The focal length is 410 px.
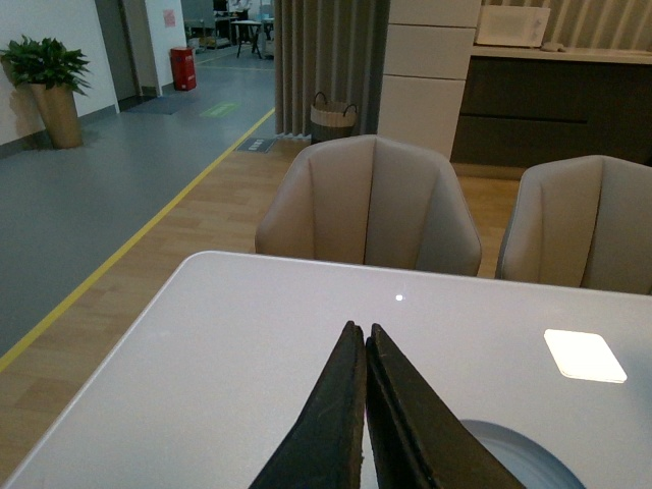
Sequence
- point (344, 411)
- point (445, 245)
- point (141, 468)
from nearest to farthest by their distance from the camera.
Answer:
point (344, 411) → point (141, 468) → point (445, 245)

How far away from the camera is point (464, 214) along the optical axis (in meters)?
0.830

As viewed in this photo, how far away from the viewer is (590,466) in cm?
43.2

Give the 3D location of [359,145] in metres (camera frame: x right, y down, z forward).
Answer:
(0.072, -0.225, 0.873)

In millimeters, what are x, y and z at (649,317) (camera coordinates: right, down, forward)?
(538, 112, 669)

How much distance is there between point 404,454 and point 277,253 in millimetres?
822

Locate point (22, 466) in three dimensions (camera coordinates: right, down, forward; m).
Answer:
(-0.323, 0.231, 0.431)

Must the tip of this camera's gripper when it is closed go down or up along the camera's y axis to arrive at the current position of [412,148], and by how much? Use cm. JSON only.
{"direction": "up", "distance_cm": 23.9}

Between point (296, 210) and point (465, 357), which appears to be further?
point (296, 210)

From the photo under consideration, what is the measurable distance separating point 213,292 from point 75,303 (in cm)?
141.4

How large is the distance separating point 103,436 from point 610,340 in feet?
2.349

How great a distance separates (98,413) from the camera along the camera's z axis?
1.608 feet

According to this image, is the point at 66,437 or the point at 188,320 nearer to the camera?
the point at 66,437

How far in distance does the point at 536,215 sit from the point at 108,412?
2.682 ft

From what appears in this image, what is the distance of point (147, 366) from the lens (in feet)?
1.826

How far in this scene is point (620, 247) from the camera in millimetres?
847

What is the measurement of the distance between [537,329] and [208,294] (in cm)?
54.4

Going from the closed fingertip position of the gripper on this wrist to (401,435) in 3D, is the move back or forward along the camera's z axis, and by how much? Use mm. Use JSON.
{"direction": "back", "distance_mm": 35}

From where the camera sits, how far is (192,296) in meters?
0.699

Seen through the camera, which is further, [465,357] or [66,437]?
[465,357]

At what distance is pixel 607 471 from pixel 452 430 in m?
0.501

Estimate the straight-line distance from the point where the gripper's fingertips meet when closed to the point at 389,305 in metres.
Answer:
0.605

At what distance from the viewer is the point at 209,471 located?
0.430 m

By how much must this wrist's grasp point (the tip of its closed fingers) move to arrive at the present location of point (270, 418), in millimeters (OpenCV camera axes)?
(-75, 181, 387)

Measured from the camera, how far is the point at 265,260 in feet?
2.682

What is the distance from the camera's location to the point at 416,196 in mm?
865

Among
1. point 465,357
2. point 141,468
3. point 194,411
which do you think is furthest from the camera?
point 465,357
